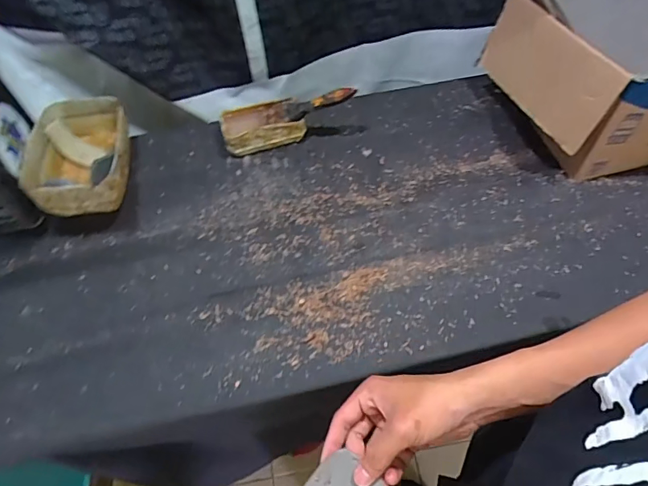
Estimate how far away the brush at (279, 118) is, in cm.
69.8
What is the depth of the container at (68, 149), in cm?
64.8
